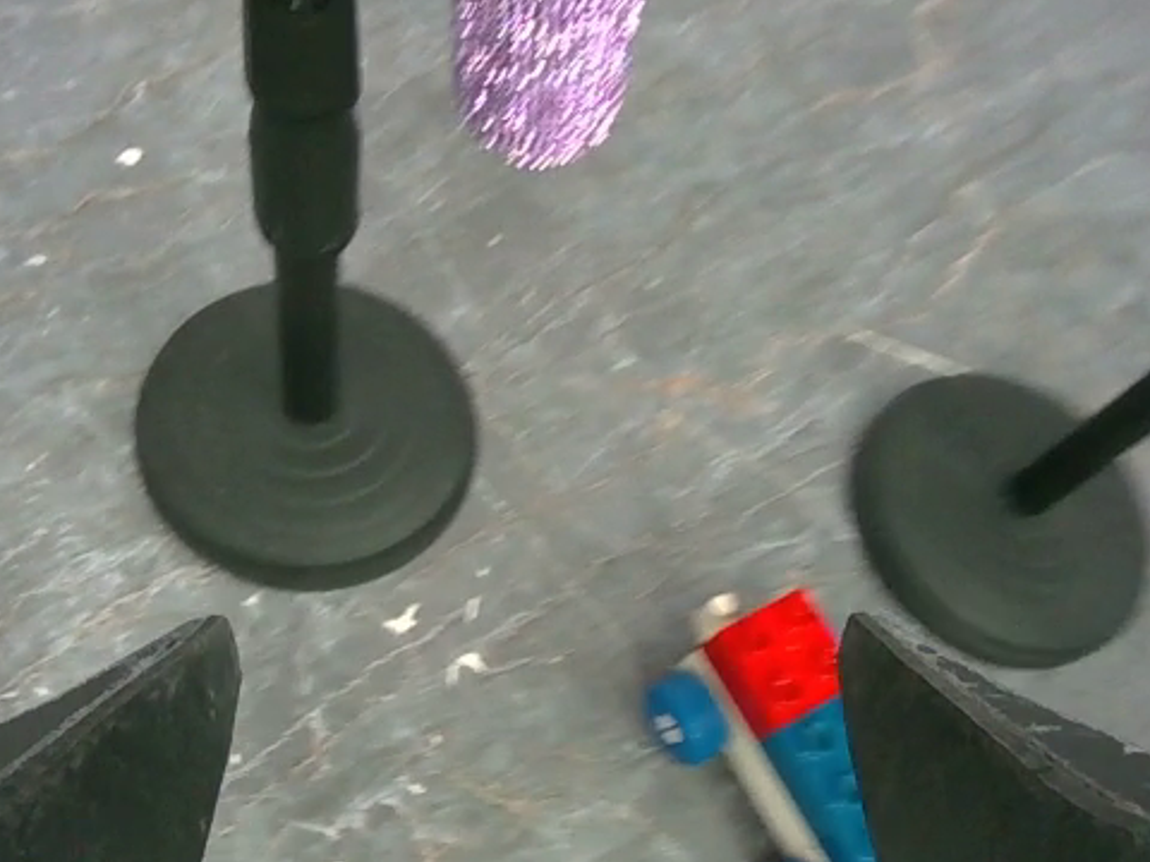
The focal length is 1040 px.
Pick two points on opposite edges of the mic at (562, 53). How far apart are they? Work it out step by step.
Actual span ~ 3.5 cm
Endpoints: (454, 53), (628, 53)
Apparent span = 628 - 454 = 174 px
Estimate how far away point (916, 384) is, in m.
0.385
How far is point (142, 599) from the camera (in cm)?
31.2
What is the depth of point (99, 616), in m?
0.307
